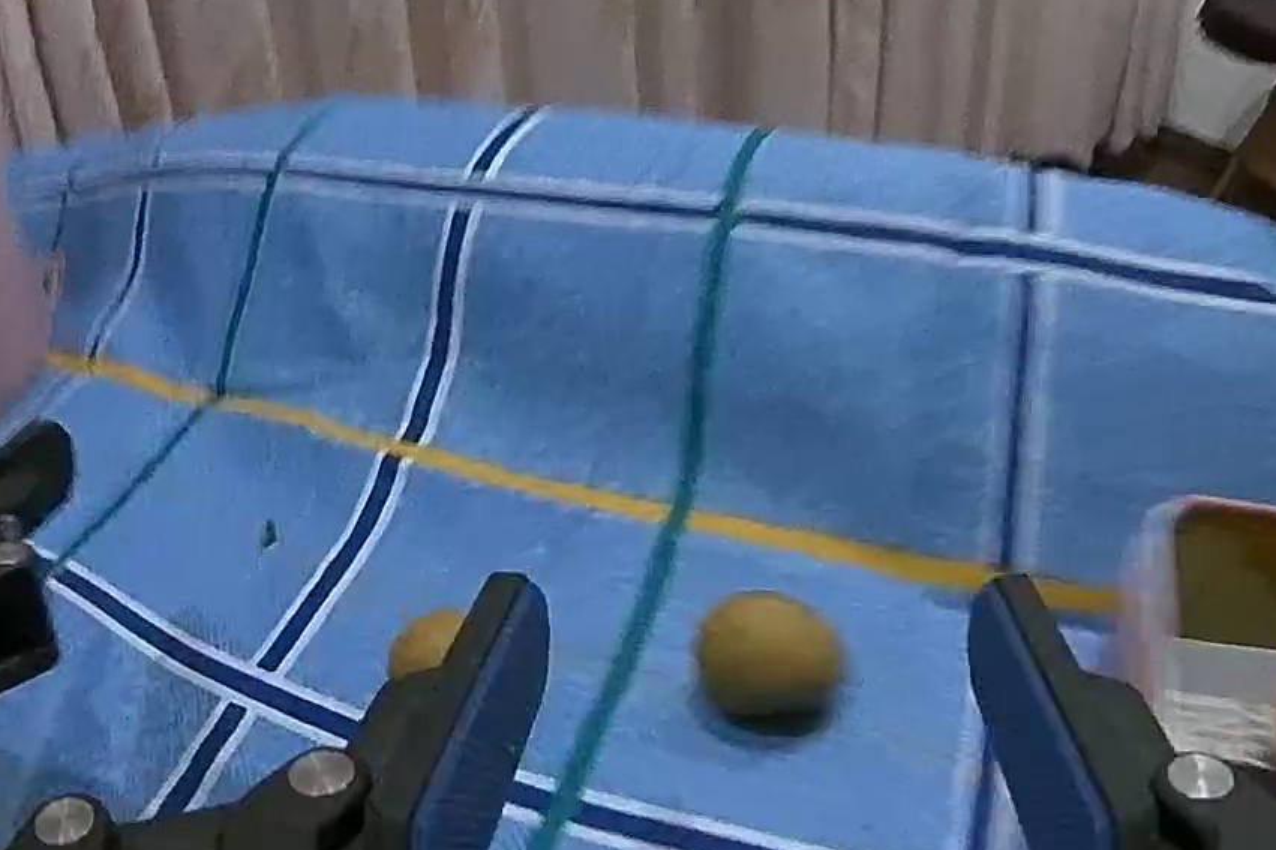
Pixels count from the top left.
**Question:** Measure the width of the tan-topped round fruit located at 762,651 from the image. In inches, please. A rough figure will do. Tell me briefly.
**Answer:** Approximately 1 inch.

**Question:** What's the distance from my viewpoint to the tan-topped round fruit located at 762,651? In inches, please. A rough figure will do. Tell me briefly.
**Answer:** 7 inches or so.

